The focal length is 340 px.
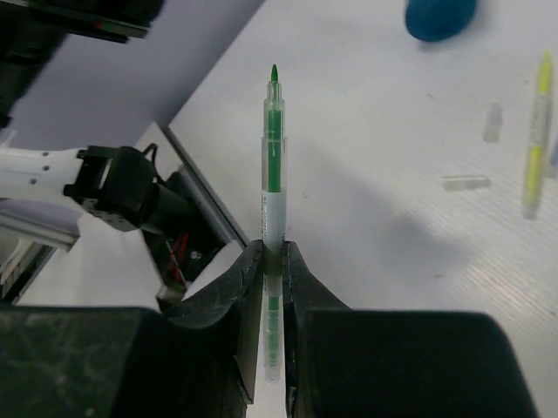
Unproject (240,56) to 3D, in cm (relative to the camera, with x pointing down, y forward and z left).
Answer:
(-26.4, 59.7, 8.1)

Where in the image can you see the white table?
(366, 104)

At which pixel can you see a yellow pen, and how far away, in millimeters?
(534, 144), 257 millimeters

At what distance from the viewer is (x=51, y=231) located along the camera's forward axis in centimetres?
66.6

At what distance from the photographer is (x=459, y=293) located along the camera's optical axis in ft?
0.82

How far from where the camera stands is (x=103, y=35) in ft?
0.59

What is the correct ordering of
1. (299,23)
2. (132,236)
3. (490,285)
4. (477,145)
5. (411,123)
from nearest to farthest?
(490,285)
(477,145)
(411,123)
(299,23)
(132,236)

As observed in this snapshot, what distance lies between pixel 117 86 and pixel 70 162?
295 mm

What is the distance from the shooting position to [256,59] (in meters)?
0.56

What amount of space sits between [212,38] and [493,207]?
0.59 m

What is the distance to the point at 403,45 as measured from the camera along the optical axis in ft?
1.24

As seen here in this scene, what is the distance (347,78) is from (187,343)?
0.41 m

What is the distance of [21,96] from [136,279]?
0.32 metres

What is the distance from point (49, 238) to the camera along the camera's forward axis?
2.192 feet

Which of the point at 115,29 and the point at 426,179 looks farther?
the point at 426,179

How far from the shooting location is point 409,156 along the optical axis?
31.9 cm

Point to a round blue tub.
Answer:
(441, 16)

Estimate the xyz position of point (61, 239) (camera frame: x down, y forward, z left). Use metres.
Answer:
(0.065, 0.681, 0.452)

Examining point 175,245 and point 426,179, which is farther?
point 175,245

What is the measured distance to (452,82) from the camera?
1.057 ft

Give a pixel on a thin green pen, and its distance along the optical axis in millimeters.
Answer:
(273, 165), 128 millimeters
